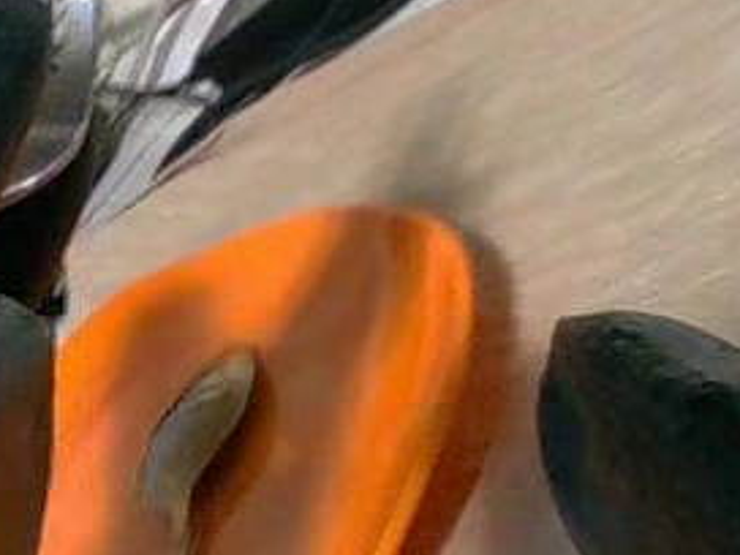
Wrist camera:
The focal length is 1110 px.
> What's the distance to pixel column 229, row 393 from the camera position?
28.7 centimeters
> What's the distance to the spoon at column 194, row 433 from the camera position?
28.2 centimeters
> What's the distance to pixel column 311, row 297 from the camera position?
28.5 centimeters
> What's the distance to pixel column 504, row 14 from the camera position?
33.2 centimeters
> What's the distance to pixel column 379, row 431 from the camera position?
21.8 centimeters
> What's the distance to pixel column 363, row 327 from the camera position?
25.3 centimeters
